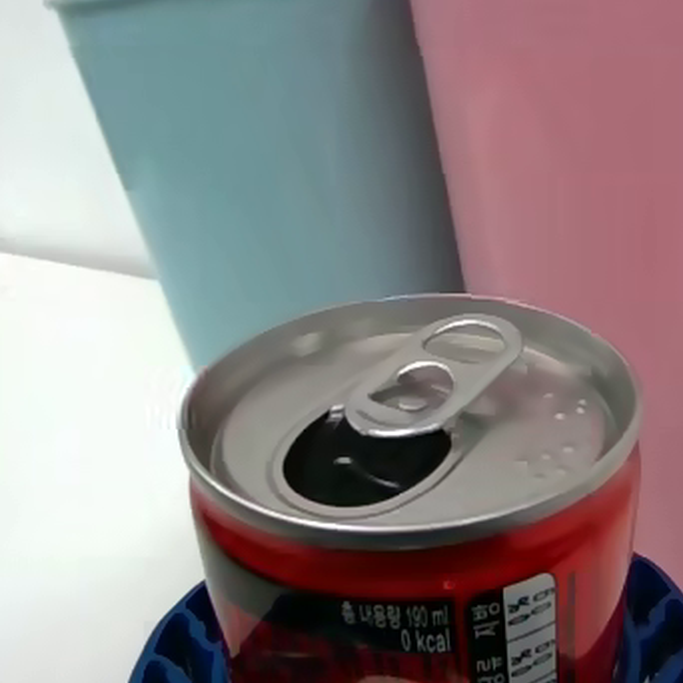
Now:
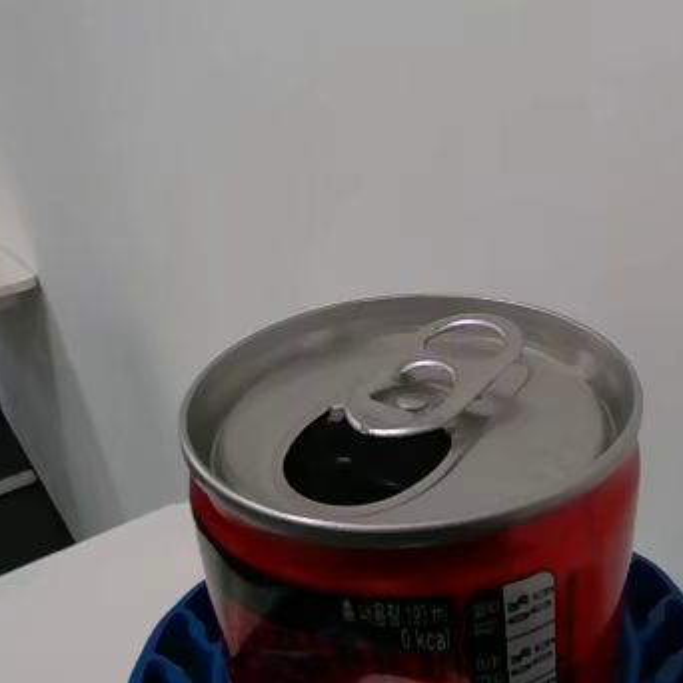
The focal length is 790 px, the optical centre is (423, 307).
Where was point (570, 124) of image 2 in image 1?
out of view
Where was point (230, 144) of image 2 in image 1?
out of view
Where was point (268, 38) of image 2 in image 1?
out of view
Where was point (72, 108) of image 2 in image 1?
out of view
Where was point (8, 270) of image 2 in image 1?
out of view
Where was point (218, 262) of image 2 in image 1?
out of view
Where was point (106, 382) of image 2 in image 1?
out of view
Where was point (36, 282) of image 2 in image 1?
out of view
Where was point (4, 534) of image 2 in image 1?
out of view
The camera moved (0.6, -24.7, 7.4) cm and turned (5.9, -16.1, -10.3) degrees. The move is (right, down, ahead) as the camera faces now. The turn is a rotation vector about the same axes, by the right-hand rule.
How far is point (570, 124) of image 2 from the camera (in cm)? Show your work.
Match in image 1: out of view, so can't triangulate
Estimated depth ≈ 29.7 cm
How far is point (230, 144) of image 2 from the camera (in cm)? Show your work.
Match in image 1: out of view, so can't triangulate
Estimated depth ≈ 55.8 cm
